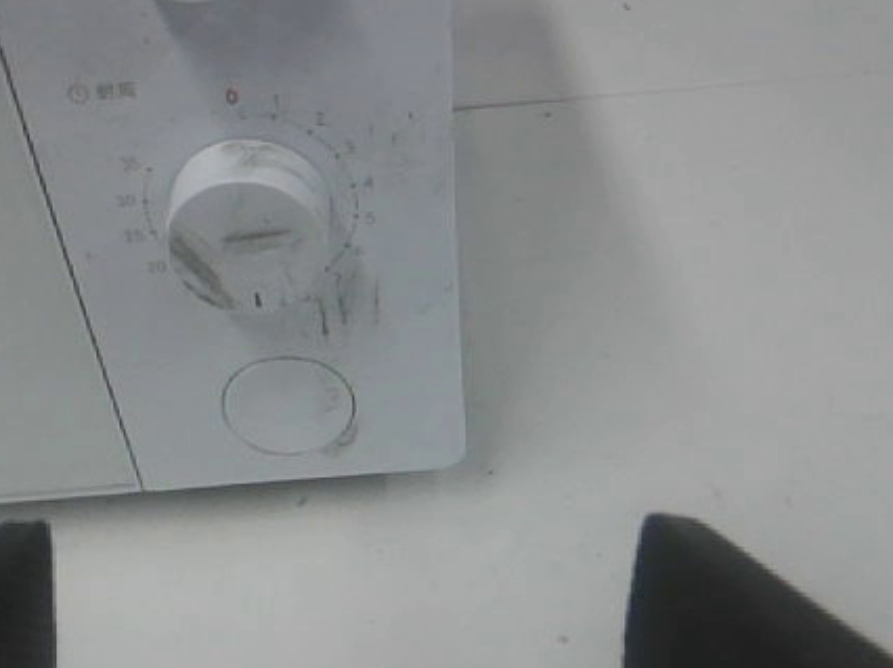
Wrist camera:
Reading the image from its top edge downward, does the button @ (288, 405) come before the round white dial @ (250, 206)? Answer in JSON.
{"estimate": "no"}
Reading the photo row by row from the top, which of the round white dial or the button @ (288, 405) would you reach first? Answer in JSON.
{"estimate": "the round white dial"}
